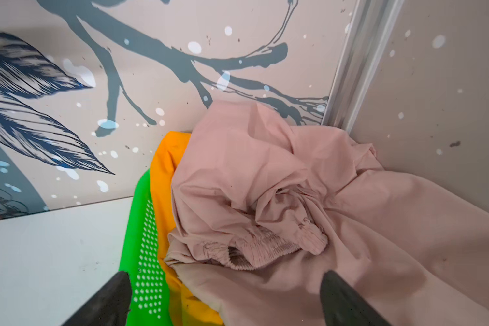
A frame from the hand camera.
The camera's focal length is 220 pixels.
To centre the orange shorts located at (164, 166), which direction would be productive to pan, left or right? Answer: left
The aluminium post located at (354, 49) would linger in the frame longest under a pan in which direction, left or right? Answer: right
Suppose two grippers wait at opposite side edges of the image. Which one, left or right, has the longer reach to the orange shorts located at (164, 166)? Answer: right
